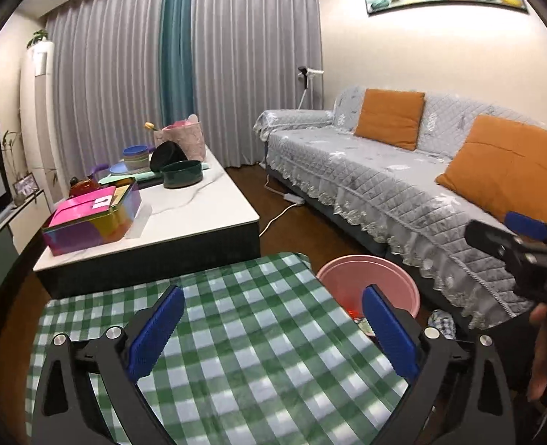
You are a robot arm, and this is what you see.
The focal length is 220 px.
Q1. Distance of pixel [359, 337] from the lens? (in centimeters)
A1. 31.2 centimeters

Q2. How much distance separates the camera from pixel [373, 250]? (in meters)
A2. 0.884 meters

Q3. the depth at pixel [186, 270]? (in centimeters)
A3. 45.0 centimeters

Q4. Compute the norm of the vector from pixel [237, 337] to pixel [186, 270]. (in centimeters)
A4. 19.5 centimeters

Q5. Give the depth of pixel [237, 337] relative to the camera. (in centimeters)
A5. 32.7 centimeters

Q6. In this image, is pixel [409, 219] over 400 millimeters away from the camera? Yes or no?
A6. yes

